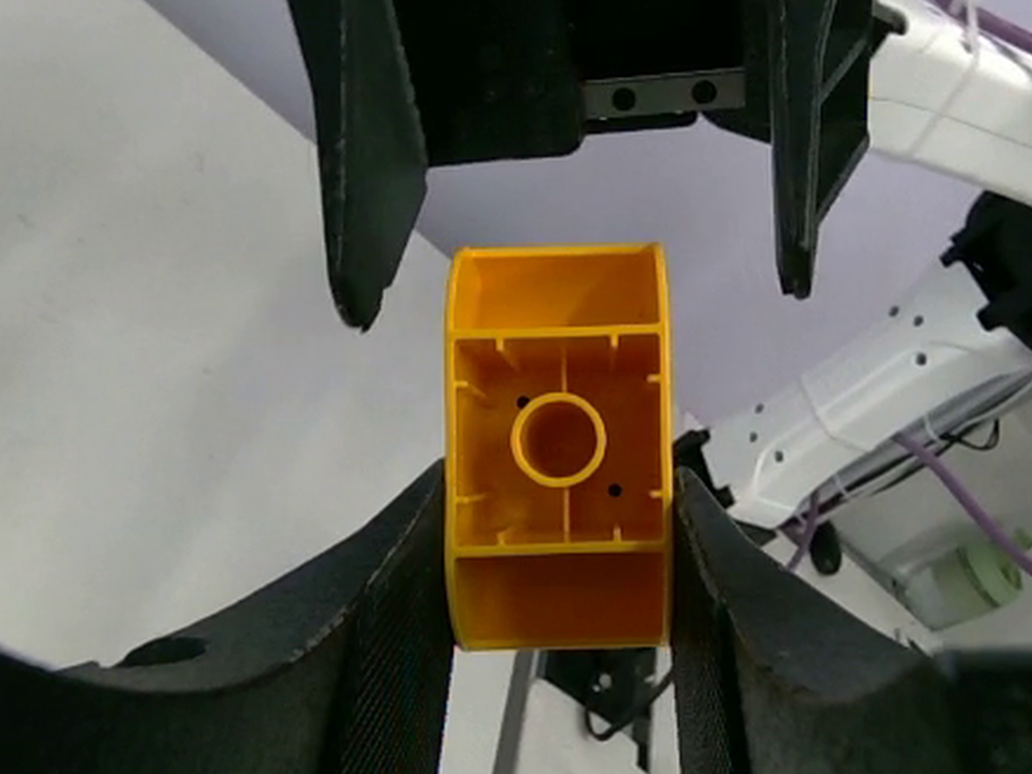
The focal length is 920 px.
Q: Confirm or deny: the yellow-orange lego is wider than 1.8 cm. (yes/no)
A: yes
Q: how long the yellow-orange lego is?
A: Approximately 5.9 cm.
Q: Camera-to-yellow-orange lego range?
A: Depth: 13.1 cm.
